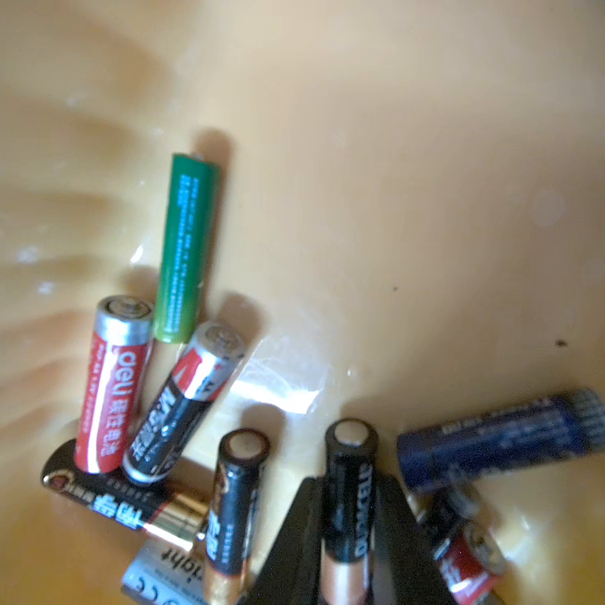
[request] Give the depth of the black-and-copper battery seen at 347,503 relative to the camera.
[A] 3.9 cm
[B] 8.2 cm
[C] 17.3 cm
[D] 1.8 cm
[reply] B
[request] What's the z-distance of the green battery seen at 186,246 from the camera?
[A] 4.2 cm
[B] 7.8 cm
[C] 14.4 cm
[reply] B
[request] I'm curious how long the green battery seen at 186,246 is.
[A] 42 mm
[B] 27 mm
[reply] A
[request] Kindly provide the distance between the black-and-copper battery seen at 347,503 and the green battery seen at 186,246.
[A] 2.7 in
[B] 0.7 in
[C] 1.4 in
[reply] A
